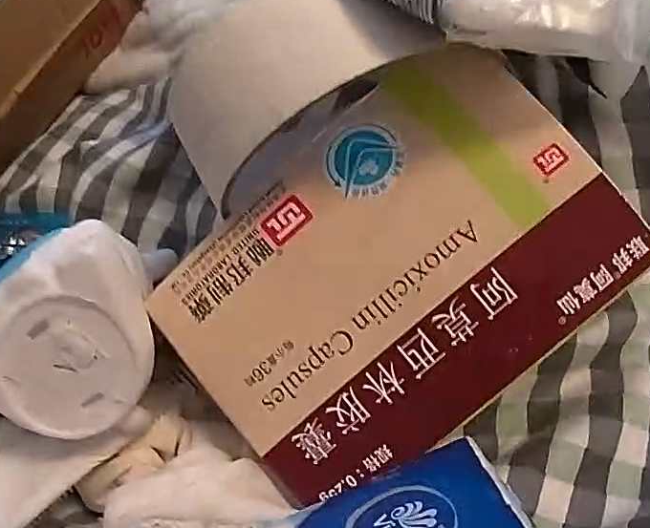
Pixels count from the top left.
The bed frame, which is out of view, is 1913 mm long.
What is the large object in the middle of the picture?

It is a box of amoxicillin capsules.

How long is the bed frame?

The bed frame is 1913 mm long.

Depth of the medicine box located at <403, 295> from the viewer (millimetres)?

Roughly 128 mm

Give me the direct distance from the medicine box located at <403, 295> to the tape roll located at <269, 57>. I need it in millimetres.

Roughly 59 mm

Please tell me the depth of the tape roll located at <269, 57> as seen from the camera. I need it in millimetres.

Roughly 115 mm

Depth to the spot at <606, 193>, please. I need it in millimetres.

Roughly 120 mm

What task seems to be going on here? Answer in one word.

Tidying

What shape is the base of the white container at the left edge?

The base of the white container is round.

